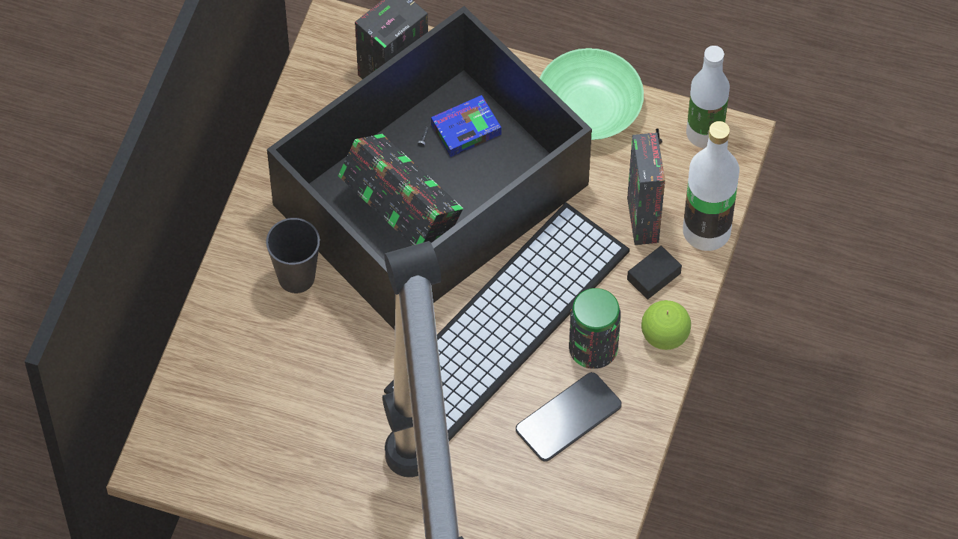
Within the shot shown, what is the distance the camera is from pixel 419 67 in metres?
5.150

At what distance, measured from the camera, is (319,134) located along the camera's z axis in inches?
199.62

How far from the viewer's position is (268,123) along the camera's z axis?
5.223 m

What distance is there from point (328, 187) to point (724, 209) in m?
0.635

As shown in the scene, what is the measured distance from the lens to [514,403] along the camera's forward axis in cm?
498.2

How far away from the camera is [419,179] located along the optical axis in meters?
5.046

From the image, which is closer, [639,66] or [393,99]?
[393,99]

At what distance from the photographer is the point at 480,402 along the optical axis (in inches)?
195.55

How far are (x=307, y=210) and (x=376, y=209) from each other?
0.364 feet

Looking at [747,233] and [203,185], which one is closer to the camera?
[203,185]

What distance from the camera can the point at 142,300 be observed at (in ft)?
16.580

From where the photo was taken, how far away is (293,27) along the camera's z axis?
622.3 cm

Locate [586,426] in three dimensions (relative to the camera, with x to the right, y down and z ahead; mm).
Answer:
(163, 238, 4954)

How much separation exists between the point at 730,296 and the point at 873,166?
390 mm

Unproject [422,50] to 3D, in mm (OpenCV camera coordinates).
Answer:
(-88, -343, 5115)

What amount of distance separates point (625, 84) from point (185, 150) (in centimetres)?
72.2

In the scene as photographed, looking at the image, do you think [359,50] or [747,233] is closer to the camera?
[359,50]
